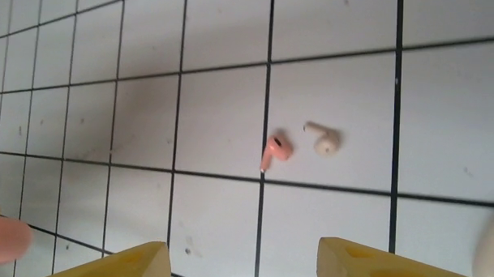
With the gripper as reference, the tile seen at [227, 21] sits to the left.
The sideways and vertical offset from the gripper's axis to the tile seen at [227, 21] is 1 cm left and 4 cm up.
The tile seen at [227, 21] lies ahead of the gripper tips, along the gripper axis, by 25 cm.
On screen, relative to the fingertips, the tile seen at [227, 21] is higher.
